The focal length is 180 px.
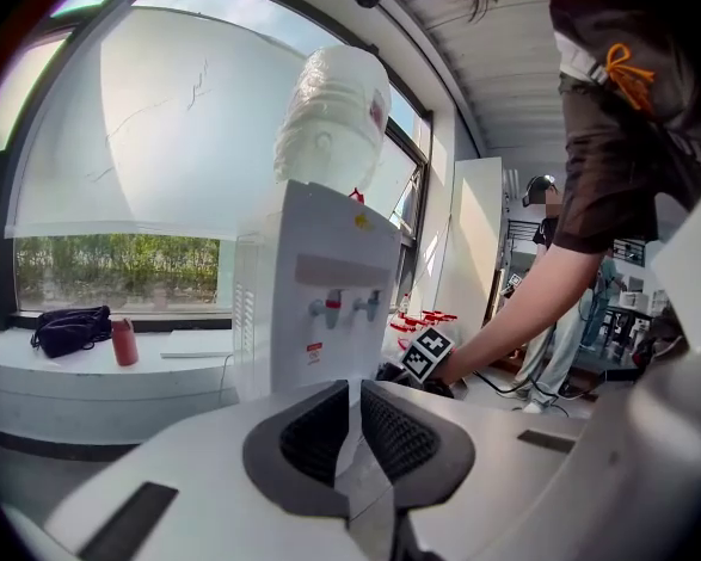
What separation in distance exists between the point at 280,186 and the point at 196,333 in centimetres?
70.9

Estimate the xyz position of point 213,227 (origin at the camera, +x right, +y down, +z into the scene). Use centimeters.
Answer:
(-59.7, -23.9, 66.9)

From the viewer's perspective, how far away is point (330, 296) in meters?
0.28

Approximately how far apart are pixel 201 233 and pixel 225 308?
0.37 metres

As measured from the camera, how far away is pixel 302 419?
0.06 meters

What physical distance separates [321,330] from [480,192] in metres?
1.63

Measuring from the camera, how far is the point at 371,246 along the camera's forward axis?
1.114 ft

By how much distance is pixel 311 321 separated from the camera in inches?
11.69

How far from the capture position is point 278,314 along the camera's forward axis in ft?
0.78

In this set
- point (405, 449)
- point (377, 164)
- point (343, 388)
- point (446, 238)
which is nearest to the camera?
point (405, 449)

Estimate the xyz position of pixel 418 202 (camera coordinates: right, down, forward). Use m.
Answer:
(0.635, -0.742, 1.577)

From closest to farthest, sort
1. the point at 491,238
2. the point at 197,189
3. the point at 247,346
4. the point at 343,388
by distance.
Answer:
the point at 343,388
the point at 247,346
the point at 197,189
the point at 491,238

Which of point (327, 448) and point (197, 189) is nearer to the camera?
point (327, 448)

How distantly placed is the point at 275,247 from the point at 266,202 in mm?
93

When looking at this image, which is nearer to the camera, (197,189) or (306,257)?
(306,257)

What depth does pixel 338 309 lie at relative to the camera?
28.1 cm

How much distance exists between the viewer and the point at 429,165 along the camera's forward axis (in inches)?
60.51

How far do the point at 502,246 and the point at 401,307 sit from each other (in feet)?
3.28

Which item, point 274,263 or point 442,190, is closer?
point 274,263

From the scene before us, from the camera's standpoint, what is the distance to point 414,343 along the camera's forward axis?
0.31 m

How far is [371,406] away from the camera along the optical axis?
8.7cm

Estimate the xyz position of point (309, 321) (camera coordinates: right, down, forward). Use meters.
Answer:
(-0.069, 0.069, 0.296)

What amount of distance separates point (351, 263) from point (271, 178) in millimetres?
775
